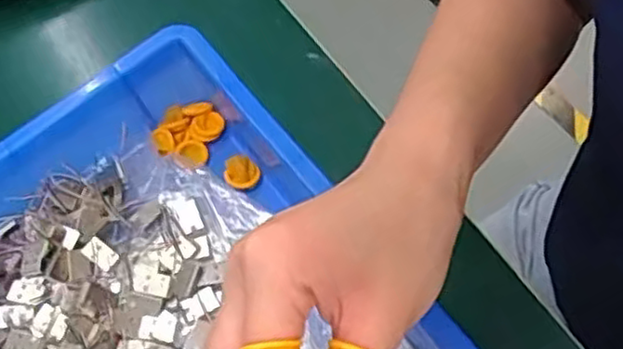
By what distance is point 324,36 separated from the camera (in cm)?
217.9

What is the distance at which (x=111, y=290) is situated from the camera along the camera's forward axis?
380mm

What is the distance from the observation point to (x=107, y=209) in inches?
15.95

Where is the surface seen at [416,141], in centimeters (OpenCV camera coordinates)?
(4.0, -1.3, 26.9)

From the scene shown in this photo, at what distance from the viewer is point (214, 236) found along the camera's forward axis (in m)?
0.395

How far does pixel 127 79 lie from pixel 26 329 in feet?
0.478

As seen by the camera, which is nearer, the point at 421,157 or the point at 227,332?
the point at 227,332

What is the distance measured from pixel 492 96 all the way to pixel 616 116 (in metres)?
0.055

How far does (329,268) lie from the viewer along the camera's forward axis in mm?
222

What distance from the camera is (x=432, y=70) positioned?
12.20 inches

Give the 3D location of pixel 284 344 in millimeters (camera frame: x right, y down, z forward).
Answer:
(-8, 51, 213)

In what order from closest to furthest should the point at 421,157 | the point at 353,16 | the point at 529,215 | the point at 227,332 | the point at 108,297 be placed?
the point at 227,332 → the point at 421,157 → the point at 108,297 → the point at 529,215 → the point at 353,16

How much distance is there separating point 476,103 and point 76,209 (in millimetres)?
234

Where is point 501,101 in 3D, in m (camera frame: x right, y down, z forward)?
(0.088, -0.034, 0.327)

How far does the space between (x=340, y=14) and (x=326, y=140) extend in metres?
1.797

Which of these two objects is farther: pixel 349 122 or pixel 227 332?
pixel 349 122

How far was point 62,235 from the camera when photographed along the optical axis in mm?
389

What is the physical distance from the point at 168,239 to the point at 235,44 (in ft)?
0.508

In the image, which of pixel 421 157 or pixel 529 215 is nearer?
pixel 421 157

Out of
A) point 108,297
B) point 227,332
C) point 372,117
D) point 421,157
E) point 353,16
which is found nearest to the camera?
point 227,332

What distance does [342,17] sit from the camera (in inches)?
86.03

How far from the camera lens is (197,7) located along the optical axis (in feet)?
1.616
